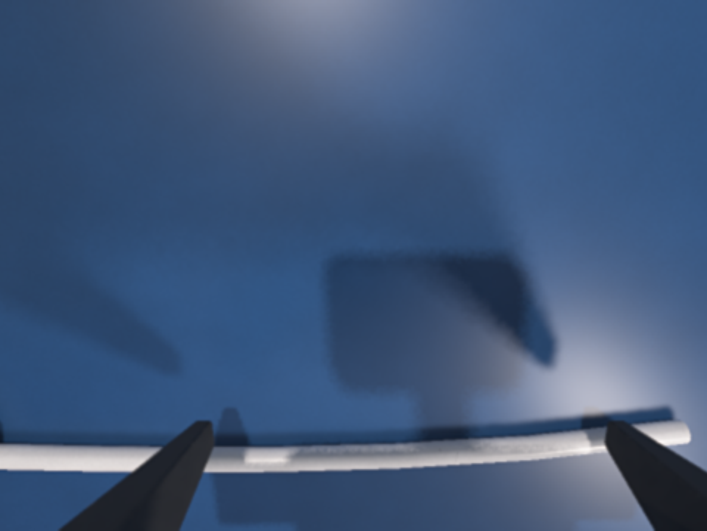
Tell which is farther away: the spot at (x=417, y=130) or the spot at (x=267, y=440). Answer in a sentence. The spot at (x=267, y=440) is further.
how about the spot at (x=61, y=368), is it farther than 9.1 in from the camera
Return a boolean. False
the depth at the spot at (x=78, y=61)? Tell me briefly. Approximately 4.1 in.
Guess how far the spot at (x=398, y=70) is from the lens. Tell me briefly. Estimated at 4.0 in.
Measured from the camera, is the spot at (x=220, y=134) farther than the spot at (x=556, y=502)? Return a boolean. False
